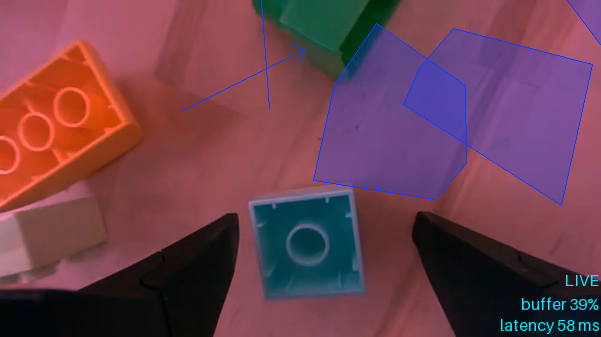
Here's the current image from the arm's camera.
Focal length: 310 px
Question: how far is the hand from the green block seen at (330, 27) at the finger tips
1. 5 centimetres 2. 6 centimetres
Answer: 2.

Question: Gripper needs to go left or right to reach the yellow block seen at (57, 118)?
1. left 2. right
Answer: 1.

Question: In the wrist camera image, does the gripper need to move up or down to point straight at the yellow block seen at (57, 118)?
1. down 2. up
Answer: 2.

